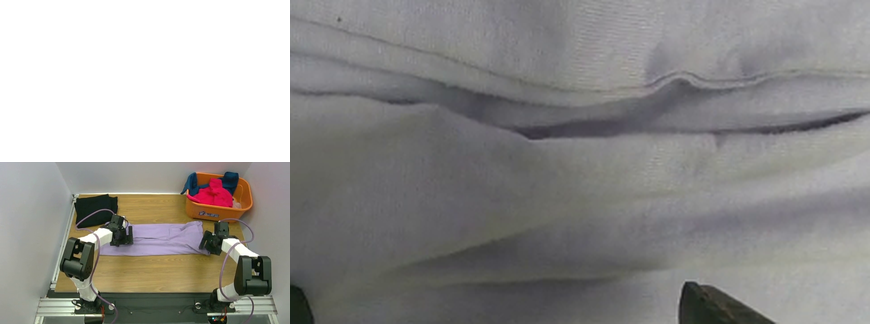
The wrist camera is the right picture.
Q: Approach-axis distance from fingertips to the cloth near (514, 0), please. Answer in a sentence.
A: Along the tool axis, the cloth near (514, 0) sits beyond the tool tip by 3.8 cm.
